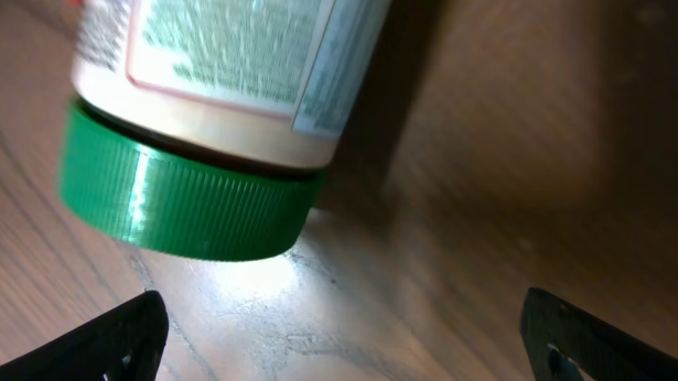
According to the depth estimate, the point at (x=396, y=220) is 12.7 cm from the camera.
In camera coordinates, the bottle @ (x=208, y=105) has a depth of 6.6 cm.
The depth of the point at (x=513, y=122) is 11.6 cm.
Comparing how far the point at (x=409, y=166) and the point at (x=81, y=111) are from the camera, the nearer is the point at (x=81, y=111).
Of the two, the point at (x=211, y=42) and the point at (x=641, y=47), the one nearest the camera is the point at (x=211, y=42).
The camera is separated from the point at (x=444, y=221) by 12.4 cm.
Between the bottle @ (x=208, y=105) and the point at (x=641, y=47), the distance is 12.3 cm.
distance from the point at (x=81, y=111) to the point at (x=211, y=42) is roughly 3.4 cm
